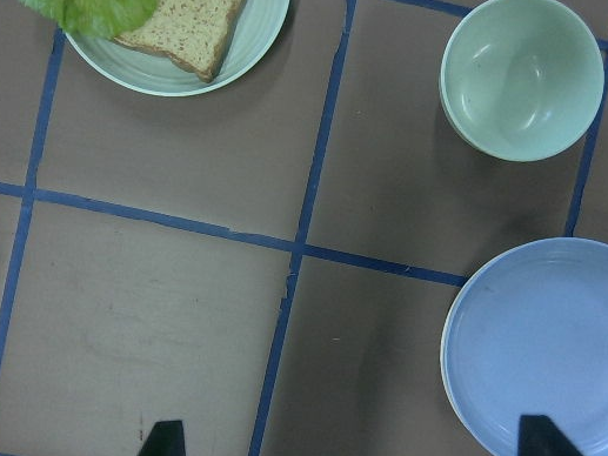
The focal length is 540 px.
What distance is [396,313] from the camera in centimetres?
49.5

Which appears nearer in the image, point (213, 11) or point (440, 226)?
point (213, 11)

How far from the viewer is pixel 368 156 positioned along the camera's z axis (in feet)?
1.607

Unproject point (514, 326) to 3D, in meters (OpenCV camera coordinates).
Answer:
(0.192, 0.090, 0.495)

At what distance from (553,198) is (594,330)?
128 mm

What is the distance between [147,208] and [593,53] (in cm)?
39.6

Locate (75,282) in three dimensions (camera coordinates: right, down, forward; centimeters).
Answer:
(-20.1, 4.8, 48.1)

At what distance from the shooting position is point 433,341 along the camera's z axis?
0.498 m

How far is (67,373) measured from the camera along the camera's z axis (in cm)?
48.3

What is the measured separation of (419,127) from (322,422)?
282 mm

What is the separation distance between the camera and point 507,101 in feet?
1.602

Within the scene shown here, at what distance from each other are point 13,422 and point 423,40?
0.501 m

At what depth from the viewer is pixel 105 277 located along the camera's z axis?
48.2 centimetres

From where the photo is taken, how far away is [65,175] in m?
0.478

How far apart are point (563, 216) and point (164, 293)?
37.2 centimetres

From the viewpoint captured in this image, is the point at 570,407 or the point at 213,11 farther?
the point at 570,407

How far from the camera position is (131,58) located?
47.1 centimetres

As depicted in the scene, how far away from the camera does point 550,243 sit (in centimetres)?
46.5

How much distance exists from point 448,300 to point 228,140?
0.246m

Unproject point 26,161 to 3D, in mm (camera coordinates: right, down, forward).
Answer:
(-242, -58, 477)

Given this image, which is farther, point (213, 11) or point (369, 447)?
point (369, 447)
